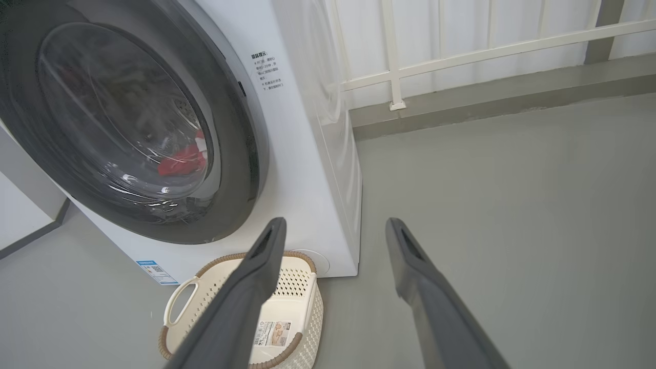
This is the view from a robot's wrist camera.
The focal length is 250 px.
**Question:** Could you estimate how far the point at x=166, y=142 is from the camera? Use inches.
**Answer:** about 21.1 in

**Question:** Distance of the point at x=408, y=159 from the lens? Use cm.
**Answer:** about 94.5 cm

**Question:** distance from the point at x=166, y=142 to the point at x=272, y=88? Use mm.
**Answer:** about 331 mm

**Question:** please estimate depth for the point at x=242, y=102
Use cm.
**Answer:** about 32.1 cm

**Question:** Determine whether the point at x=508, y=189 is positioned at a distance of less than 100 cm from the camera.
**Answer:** yes

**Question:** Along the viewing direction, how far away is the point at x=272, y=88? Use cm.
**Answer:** about 35.0 cm

